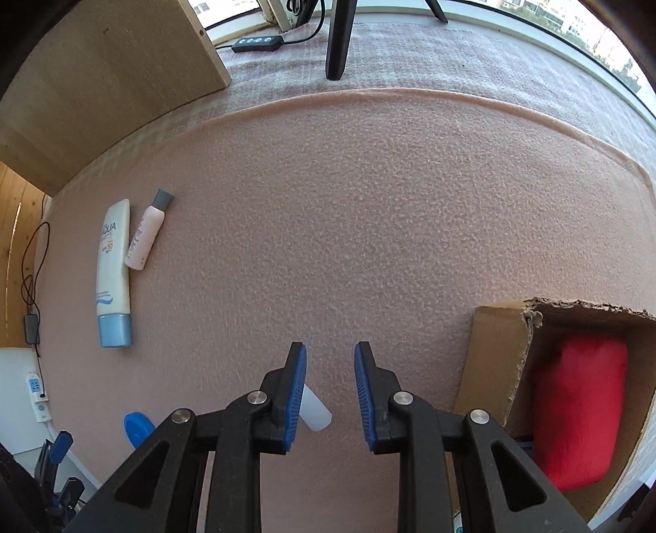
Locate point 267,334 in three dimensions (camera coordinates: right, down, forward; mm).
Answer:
(-40, 32, 158)

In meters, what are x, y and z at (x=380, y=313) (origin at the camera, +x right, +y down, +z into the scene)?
(0.030, 0.017, 0.146)

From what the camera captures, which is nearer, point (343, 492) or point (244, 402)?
point (244, 402)

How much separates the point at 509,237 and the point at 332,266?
0.394ft

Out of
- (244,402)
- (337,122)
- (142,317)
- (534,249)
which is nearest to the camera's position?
(244,402)

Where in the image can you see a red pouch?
[577,406]

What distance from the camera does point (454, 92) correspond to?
0.15 metres

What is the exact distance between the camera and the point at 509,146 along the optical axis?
0.14 meters

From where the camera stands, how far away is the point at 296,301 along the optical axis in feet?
0.51

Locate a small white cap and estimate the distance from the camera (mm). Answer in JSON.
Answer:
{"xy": [314, 412], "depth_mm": 137}

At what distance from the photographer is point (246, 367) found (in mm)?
159

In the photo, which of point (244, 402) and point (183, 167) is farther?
point (183, 167)

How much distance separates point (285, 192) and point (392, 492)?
9.01 inches

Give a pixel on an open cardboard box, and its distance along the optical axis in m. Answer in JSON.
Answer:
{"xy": [500, 340], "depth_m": 0.095}

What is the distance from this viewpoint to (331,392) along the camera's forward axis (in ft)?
0.48

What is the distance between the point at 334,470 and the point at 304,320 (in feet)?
0.36

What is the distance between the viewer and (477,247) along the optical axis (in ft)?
0.45

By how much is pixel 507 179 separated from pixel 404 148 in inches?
3.08

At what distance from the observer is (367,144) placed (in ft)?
0.51

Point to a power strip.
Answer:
(258, 42)

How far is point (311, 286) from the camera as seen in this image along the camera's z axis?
0.507 ft
